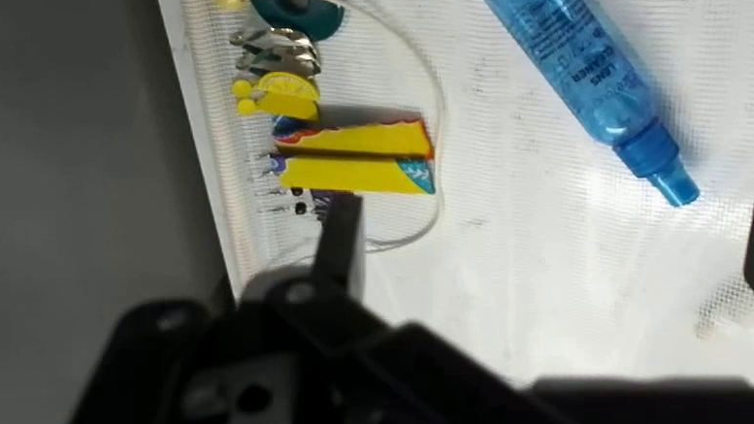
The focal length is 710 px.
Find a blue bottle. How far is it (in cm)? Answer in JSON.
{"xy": [544, 13], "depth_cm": 28.0}
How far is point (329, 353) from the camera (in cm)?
9.7
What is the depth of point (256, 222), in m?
0.44
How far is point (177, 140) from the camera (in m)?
0.46
